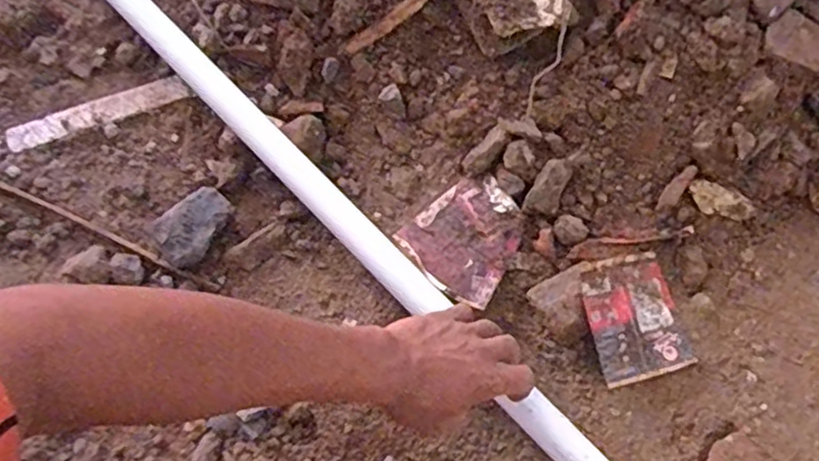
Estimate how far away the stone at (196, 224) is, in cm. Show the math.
Opposite edges: (161, 258), (226, 198)
Physical span ≈ 8.2 cm
Apparent span = √((226 − 161)² + (258 − 198)²) = 88 px
Focal length ≈ 700 px
Depth = focal length × physical span / apparent span = 700 × 8.2 / 88 = 65.2 cm
